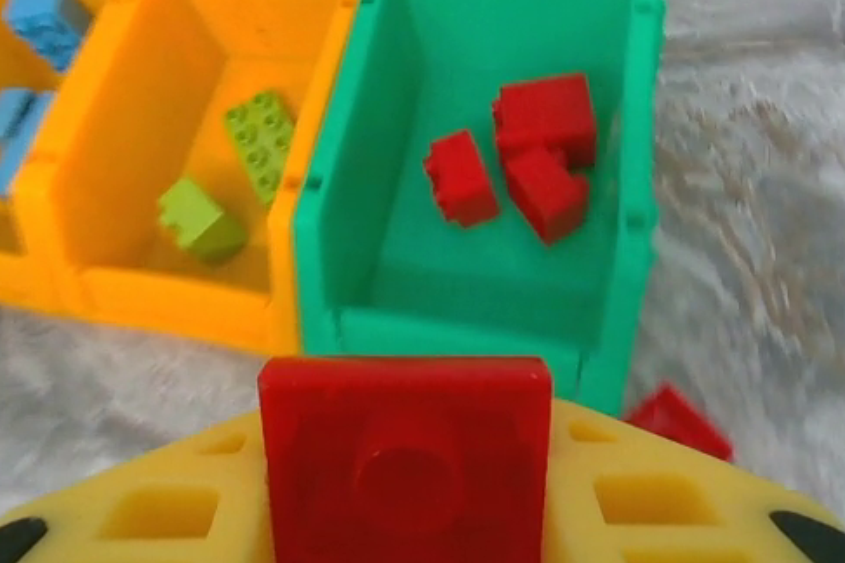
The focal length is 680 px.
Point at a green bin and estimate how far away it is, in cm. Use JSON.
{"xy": [379, 204], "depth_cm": 30.8}
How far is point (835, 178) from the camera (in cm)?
28.9
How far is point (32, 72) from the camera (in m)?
0.41
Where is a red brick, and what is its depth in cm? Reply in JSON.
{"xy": [407, 454], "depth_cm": 6.3}
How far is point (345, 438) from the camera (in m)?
0.07
